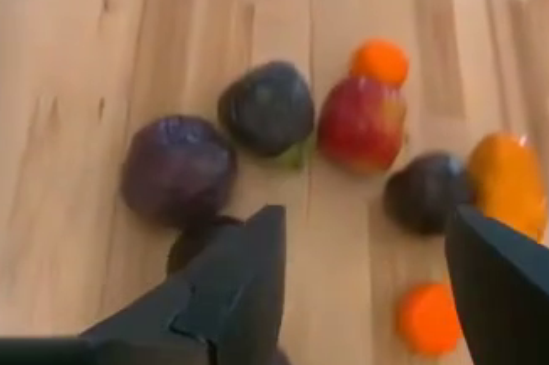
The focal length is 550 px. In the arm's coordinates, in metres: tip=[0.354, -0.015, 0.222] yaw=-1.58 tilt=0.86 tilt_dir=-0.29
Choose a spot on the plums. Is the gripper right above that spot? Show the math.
Plums: at (175, 169)
Going straight down, the gripper lands at: (222, 344)
Offset right in the image ≈ -0.039 m
Offset up in the image ≈ 0.079 m
Image right, in the arm's axes = (cos(yaw), sin(yaw)) = (cos(-1.58), sin(-1.58)) = (-0.009, -1.000)
Image up, in the arm's axes = (-sin(yaw), cos(yaw)) = (1.000, -0.009)
Move = offset right * image right + offset up * image up = -0.039 * (-0.009, -1.000) + 0.079 * (1.000, -0.009) = (0.079, 0.038) m
Goal = tip + move = (0.354, -0.015) + (0.079, 0.038) = (0.433, 0.023) m
Distance to move = sqrt(0.079^2 + 0.038^2) = 0.088 m
Lined up (within 0.02 m)? 0.088 >= 0.02, so no
